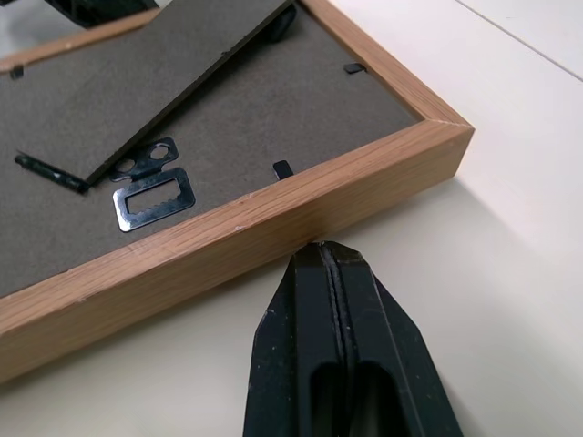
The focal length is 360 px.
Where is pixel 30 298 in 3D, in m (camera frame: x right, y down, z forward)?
(-0.056, 0.018, 0.078)

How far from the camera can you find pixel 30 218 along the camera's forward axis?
97 millimetres

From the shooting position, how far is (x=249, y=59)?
123mm

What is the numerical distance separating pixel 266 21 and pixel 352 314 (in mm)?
104

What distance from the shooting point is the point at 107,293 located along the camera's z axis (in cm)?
7.7

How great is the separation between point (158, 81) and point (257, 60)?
0.110 feet

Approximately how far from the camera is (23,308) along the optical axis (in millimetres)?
77

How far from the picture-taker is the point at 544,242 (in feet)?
0.334

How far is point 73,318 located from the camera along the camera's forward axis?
7.9cm

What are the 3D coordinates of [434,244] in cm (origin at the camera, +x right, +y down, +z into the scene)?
(4.3, 0.8, 10.4)

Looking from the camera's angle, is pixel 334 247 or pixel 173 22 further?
pixel 173 22

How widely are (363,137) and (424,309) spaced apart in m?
0.048

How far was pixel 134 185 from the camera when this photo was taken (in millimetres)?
97

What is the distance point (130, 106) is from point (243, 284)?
0.208 feet

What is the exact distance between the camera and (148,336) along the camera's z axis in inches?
3.72

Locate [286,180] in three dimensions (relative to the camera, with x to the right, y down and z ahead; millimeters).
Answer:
(0, -9, 87)

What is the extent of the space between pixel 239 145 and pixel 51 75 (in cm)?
8.8

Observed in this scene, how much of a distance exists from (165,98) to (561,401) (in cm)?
12.9

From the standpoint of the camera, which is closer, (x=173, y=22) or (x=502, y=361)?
(x=502, y=361)

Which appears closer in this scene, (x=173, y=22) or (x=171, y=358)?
(x=171, y=358)

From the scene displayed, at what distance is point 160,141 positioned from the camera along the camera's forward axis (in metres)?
0.106
